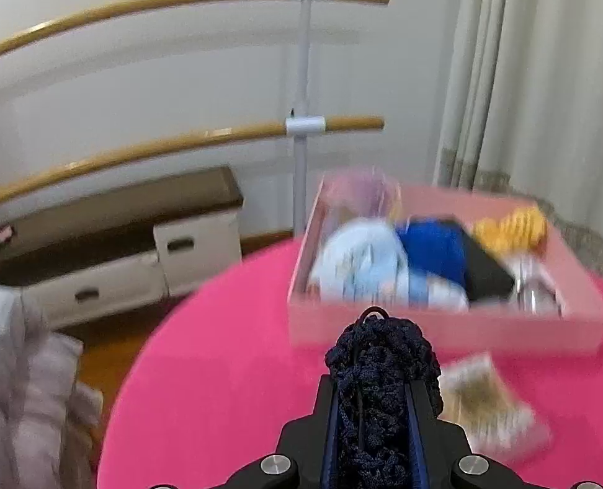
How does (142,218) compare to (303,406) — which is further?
(142,218)

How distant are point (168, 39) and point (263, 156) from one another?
2.071 ft

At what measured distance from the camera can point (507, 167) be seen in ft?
4.60

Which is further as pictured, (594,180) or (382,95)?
(382,95)

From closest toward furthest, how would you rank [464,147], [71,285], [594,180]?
1. [594,180]
2. [71,285]
3. [464,147]

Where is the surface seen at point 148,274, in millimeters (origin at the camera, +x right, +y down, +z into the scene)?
(-567, 98, 1361)

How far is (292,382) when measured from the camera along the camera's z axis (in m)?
0.28

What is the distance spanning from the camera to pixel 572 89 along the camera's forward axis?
1.01 metres

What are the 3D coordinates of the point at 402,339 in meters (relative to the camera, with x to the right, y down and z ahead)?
(0.032, 0.030, 0.118)

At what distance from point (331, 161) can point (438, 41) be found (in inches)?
29.45

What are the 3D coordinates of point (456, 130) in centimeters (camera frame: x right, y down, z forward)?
(70.3, -55.4, 167.8)

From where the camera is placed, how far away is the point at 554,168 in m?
1.16

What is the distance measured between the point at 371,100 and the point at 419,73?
0.847 ft

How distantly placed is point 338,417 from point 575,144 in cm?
133.4

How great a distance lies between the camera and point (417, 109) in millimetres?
1694

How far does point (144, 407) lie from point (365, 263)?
0.22 metres

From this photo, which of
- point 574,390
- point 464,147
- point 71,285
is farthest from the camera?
point 464,147

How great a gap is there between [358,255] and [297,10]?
4.225ft

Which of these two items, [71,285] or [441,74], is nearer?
[71,285]

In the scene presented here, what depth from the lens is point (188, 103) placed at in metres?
1.36

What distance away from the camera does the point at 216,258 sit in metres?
1.43

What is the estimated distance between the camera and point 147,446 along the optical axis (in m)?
0.24

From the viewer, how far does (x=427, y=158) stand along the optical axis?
1.87m
